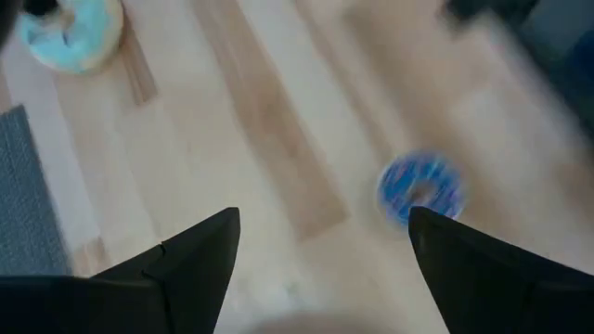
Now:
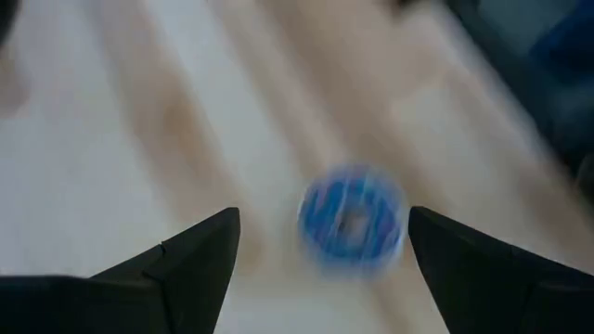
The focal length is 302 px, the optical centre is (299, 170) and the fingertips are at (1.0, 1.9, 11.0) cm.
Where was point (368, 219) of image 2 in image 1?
[435, 193]
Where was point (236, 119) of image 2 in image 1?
[325, 114]
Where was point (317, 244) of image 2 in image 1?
[395, 210]
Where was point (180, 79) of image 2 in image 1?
[276, 79]
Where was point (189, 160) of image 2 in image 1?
[287, 145]
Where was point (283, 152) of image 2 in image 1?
[365, 139]
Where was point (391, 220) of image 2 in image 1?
[451, 196]
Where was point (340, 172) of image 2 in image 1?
[410, 155]
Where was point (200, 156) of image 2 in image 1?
[295, 142]
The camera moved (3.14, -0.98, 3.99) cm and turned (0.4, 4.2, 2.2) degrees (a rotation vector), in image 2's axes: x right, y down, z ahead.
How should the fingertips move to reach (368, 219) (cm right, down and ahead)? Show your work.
Same point in image 1: (435, 193)
Lens distortion: small
Without the rotation = (435, 193) rotated by (-0.4, -4.2, -2.2) degrees = (410, 190)
Shift in x = 410 - 368 = 42 px
Pixels from centre = 410 - 299 = 111 px
Depth = (focal length * move right - pixels from centre * move ahead) / shift = (302 * 3.14 - 111 * 3.99) / 42 = (948.28 - 442.89) / 42 = 505.39 / 42 = 12.0 cm
Right of the camera = (x - centre x) * depth / focal length = (368 - 299) * 12.0 / 302 = 2.7 cm
Down from the camera = (y - centre y) * depth / focal length = (219 - 170) * 12.0 / 302 = 1.9 cm
Offset = (right, down, depth) - fingertips = (2.7, 1.9, 12.0) - (1.0, 1.9, 11.0) = (1.7, 0.0, 1.0) cm
Would the fingertips close on that exact spot? maybe
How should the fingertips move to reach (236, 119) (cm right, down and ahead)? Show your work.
Same point in image 1: (325, 114)
Lens distortion: small
Without the rotation = (325, 114) rotated by (-0.4, -4.2, -2.2) degrees = (301, 116)
Shift in x = 301 - 236 = 65 px
Pixels from centre = 301 - 299 = 2 px
Depth = (focal length * move right - pixels from centre * move ahead) / shift = (302 * 3.14 - 2 * 3.99) / 65 = (948.28 - 7.98) / 65 = 940.3 / 65 = 14.5 cm
Right of the camera = (x - centre x) * depth / focal length = (236 - 299) * 14.5 / 302 = -3.0 cm
Down from the camera = (y - centre y) * depth / focal length = (119 - 170) * 14.5 / 302 = -2.4 cm
Offset = (right, down, depth) - fingertips = (-3.0, -2.4, 14.5) - (1.0, 1.9, 11.0) = (-4.0, -4.3, 3.5) cm
Would the fingertips close on that exact spot? no
